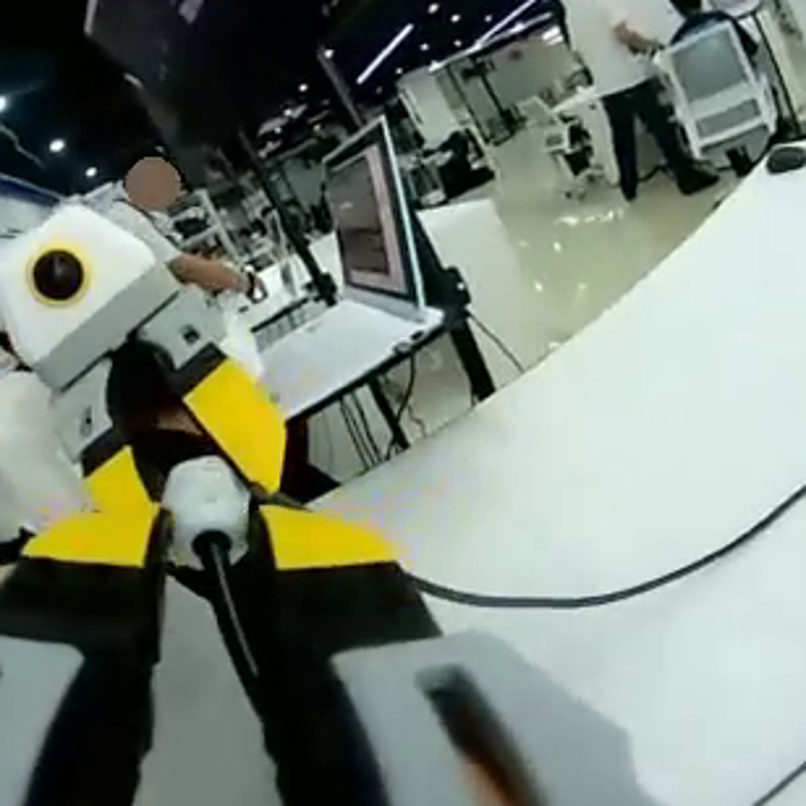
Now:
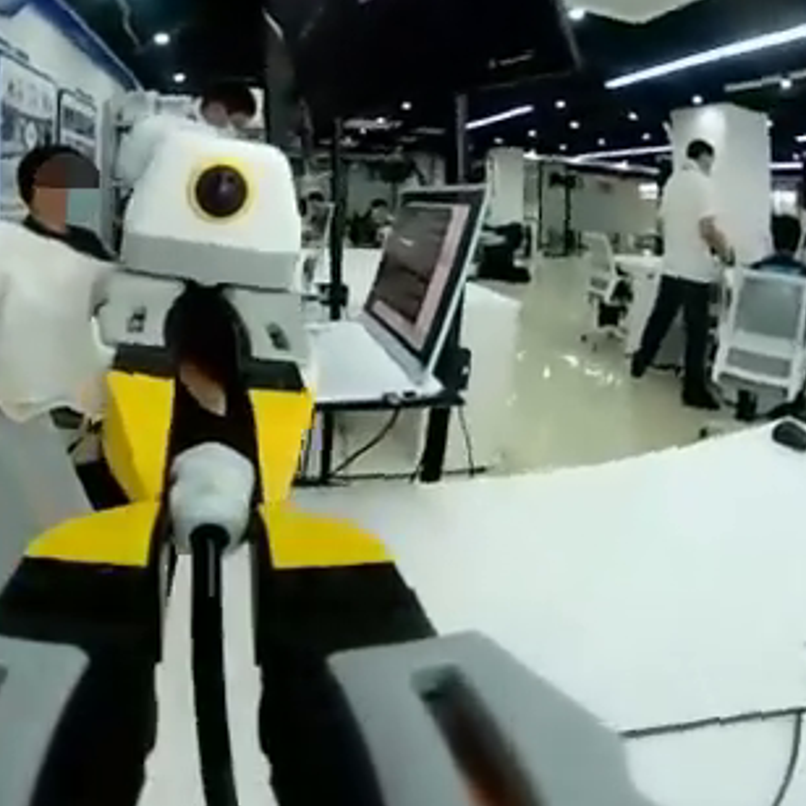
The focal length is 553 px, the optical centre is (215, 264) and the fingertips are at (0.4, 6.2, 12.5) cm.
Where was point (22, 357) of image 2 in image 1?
[29, 486]
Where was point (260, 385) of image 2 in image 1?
[191, 387]
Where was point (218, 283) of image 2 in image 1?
[127, 336]
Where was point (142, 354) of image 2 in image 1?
[100, 445]
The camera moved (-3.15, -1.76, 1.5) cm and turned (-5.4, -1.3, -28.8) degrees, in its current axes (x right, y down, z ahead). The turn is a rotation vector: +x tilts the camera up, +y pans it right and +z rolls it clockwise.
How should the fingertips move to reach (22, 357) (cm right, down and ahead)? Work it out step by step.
In image 1: (29, 486)
Lens distortion: too large to triangulate
Estimated depth: about 33.6 cm
Right of the camera: about -12.4 cm
Down from the camera: about 5.9 cm
From the fingertips = (right, down, depth) - fingertips = (-12.4, 5.9, 33.6) - (0.4, 6.2, 12.5) = (-12.8, -0.3, 21.1) cm
If I closed now, would that point be between the fingertips? no
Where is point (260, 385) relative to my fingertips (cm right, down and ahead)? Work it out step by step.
In image 1: (191, 387)
Lens distortion: small
With the camera's turn undone = (191, 387) rotated by (5.4, 1.3, 28.8) degrees = (161, 312)
Shift in x = 161 - 260 = -99 px
Pixels from centre = 161 - 215 = -54 px
Depth = (focal length * move right - pixels from centre * move ahead) / shift = (553 * (-3.15) - (-54) * 1.5) / (-99) = (-1741.95 - (-81)) / (-99) = -1660.95 / (-99) = 16.8 cm
Right of the camera = (x - centre x) * depth / focal length = (260 - 215) * 16.8 / 553 = 1.4 cm
Down from the camera = (y - centre y) * depth / focal length = (385 - 264) * 16.8 / 553 = 3.7 cm
From the fingertips = (right, down, depth) - fingertips = (1.4, 3.7, 16.8) - (0.4, 6.2, 12.5) = (1.0, -2.5, 4.3) cm
If I closed now, would that point be between the fingertips? no
